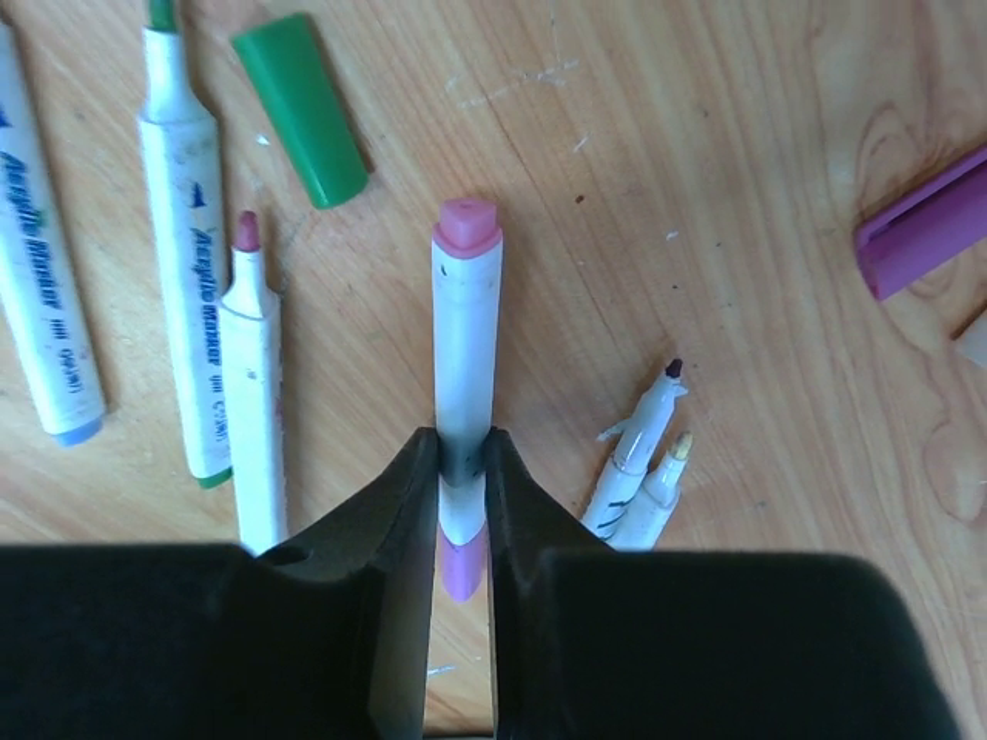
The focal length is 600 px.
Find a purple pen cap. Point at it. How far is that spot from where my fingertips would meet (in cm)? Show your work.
Where the fingertips would meet: pixel (463, 445), depth ≈ 14.9 cm
Purple pen cap: pixel (941, 219), depth ≈ 10.9 cm
Ahead = object depth - fingertip depth = 10.9 - 14.9 = -4.0 cm
Right of the fingertips ≈ 9.0 cm
Down from the fingertips ≈ -4.7 cm
Total distance = √(ahead² + right² + down²) = √((-4.0)² + 9.0² + (-4.7)²) = 10.9 cm
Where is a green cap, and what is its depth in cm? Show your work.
Pixel: (279, 53)
Opposite edges: (275, 126), (334, 97)
Span in the image = √((334 - 275)² + (126 - 97)²) = 66 px
True span ≈ 1.1 cm
Distance = focal length × true span / span in the image = 600 × 1.1 / 66 = 10.0 cm
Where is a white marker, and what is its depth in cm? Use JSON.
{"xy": [39, 296], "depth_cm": 12.3}
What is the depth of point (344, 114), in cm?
10.9
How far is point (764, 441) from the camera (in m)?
0.155
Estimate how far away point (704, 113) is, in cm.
10.7
